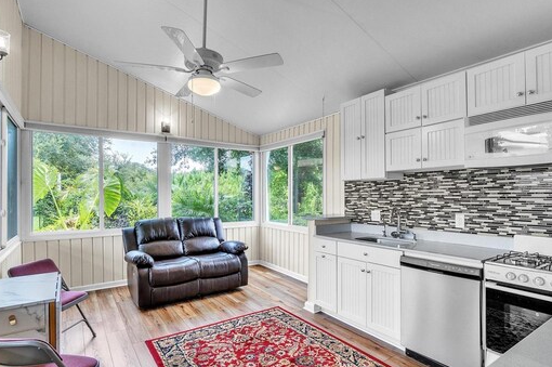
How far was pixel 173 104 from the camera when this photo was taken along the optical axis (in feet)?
16.5

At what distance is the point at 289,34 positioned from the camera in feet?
9.55

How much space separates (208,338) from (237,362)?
1.72 ft

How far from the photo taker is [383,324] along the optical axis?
2.74 metres

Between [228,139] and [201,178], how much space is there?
2.79ft

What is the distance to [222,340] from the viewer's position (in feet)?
9.37

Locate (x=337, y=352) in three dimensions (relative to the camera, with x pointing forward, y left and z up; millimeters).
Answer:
(2617, -529, -1460)

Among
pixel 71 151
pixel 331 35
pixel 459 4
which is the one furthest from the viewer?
pixel 71 151

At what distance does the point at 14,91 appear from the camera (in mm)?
3299

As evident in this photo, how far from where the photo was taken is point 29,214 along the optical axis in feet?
12.9

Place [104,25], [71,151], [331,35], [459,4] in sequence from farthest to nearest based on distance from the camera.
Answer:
[71,151]
[104,25]
[331,35]
[459,4]

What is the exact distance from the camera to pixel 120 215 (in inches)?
181

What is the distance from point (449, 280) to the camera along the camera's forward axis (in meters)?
2.28

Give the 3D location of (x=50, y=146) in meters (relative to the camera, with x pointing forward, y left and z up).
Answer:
(4.16, 3.02, 0.49)

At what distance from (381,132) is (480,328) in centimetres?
190

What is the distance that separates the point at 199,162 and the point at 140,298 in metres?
2.46

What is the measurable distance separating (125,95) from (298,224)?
326cm

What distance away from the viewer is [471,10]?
7.13 feet

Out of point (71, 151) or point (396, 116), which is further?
point (71, 151)

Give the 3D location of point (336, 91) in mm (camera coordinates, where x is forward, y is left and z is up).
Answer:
(3640, -709, 1079)

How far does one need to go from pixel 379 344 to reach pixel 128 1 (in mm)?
4069

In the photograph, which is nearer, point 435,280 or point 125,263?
point 435,280

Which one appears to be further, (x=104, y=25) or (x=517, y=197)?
(x=104, y=25)
